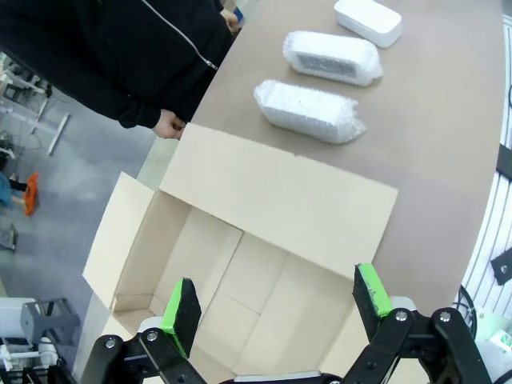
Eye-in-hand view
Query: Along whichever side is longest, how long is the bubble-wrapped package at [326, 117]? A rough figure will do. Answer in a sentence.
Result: It's about 184 millimetres long.
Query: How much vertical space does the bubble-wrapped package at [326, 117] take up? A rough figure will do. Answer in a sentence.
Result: It stands 82 millimetres high.
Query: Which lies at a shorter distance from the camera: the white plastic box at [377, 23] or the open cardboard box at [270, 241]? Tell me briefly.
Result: The open cardboard box, I think.
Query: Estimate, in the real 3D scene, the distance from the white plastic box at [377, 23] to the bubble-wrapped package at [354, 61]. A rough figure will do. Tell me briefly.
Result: Estimated: 126 millimetres.
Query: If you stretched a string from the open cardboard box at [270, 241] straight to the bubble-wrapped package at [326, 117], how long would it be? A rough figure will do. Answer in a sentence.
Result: My estimate is 198 millimetres.
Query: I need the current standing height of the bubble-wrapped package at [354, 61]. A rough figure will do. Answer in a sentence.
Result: Its top is 79 millimetres up.
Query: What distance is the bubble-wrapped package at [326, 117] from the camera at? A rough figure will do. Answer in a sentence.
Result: The bubble-wrapped package at [326, 117] sits about 409 millimetres away.
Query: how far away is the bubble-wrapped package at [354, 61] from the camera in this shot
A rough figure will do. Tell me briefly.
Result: 414 millimetres or so.
